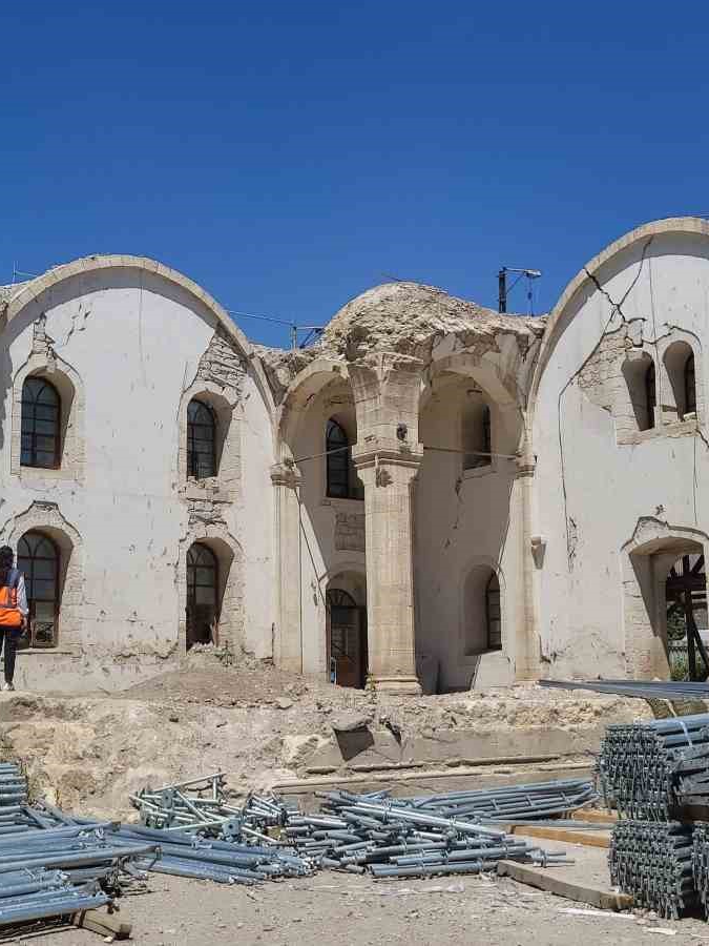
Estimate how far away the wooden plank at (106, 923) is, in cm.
701.2
